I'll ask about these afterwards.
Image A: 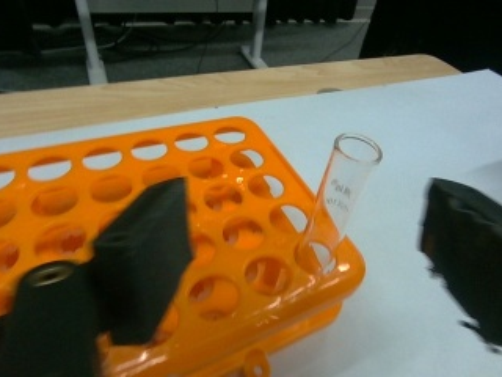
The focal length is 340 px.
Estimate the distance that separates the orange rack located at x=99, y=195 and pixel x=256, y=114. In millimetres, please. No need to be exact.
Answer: 177
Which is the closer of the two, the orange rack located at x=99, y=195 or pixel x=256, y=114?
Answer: orange rack located at x=99, y=195
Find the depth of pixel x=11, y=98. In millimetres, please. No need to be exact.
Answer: 312
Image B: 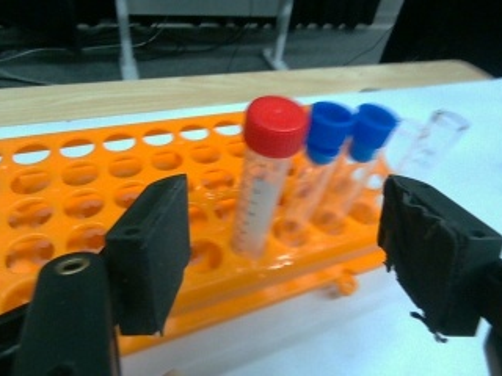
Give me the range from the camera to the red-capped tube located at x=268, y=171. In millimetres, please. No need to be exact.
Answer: 117
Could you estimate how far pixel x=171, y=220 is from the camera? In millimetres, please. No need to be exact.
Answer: 86
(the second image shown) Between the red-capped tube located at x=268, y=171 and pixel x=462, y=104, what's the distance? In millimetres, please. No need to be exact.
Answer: 395
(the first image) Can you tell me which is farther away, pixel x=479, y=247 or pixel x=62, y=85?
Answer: pixel x=62, y=85
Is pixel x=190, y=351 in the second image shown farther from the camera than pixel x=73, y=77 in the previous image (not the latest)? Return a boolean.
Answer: False
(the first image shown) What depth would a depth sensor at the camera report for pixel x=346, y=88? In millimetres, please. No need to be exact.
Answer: 401
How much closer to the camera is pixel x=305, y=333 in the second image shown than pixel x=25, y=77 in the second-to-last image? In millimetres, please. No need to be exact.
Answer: 1266
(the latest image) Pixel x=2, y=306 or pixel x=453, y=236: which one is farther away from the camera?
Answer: pixel x=2, y=306
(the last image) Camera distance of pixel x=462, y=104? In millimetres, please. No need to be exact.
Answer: 408
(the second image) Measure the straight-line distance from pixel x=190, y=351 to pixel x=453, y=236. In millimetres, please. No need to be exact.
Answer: 141
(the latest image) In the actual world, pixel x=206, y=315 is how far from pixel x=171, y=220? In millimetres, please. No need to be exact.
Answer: 92
